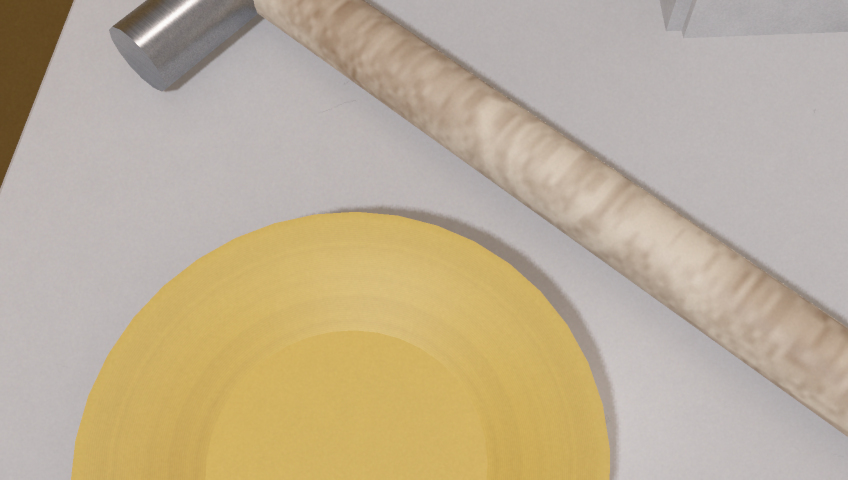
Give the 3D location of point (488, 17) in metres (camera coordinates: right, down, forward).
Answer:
(0.024, -0.082, 0.338)

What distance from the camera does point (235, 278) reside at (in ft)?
0.892

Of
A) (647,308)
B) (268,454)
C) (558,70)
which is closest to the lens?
(268,454)

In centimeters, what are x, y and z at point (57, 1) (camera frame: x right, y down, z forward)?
(-31.8, -20.7, 80.2)

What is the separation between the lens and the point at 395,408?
266mm

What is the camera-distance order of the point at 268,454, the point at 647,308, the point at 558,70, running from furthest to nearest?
the point at 558,70 → the point at 647,308 → the point at 268,454

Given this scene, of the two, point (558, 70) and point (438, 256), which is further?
point (558, 70)

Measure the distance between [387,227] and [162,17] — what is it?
108mm

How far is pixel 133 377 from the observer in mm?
257

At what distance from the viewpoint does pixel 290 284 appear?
0.275 meters

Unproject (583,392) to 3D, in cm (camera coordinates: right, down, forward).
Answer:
(4.3, 4.1, 25.0)

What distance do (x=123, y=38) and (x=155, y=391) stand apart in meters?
0.123

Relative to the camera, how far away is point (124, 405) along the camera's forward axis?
0.833 feet

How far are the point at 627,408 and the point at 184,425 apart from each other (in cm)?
12.7

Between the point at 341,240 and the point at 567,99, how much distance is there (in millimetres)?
100

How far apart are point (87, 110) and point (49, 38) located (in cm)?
53.1

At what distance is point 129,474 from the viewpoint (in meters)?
0.248

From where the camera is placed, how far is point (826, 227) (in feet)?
0.971

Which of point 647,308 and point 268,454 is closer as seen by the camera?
point 268,454

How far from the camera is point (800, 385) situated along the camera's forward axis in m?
0.254

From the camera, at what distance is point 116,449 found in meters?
0.249

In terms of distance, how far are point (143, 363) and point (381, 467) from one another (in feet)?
0.239

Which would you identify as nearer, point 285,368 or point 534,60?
point 285,368
